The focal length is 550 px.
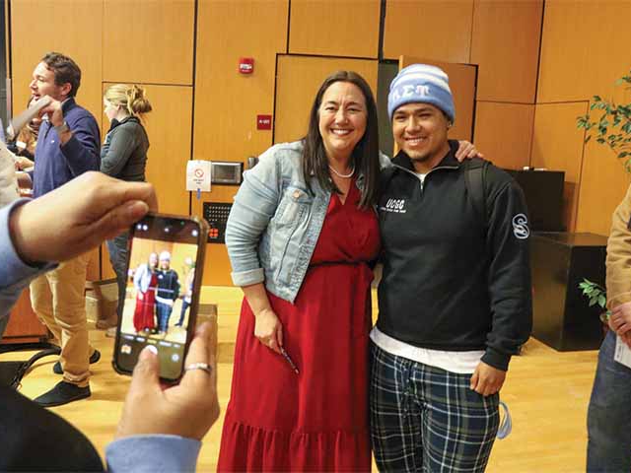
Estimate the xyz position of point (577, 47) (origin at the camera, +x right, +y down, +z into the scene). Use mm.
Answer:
(2495, -1799, 5290)

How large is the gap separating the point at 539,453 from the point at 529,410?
0.47 metres

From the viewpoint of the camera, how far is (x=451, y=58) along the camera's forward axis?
572 cm

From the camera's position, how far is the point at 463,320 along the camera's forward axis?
1.58 m

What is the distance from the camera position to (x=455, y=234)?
61.8 inches

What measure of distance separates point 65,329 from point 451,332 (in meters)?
2.18

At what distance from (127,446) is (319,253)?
1186 mm

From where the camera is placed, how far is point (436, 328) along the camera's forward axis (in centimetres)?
159

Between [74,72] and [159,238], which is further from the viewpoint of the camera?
[74,72]

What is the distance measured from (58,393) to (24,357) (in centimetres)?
72

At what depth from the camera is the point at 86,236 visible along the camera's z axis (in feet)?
2.12

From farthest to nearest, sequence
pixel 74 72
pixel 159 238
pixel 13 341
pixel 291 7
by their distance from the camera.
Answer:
pixel 291 7 → pixel 13 341 → pixel 74 72 → pixel 159 238

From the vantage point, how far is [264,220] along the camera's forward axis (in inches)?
71.0

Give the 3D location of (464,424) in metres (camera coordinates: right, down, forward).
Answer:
(0.42, 0.53, 1.57)

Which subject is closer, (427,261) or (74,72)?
(427,261)

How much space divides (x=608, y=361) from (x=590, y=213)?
145 inches

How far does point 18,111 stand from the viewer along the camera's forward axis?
16.9 ft

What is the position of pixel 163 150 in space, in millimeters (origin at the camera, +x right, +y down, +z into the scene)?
(-1490, -844, 5423)

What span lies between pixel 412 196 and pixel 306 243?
36 cm

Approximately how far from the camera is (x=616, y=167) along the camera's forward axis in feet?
15.7

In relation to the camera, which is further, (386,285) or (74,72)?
(74,72)

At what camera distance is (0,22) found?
6911 mm

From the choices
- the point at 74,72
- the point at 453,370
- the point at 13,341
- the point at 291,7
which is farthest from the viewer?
the point at 291,7
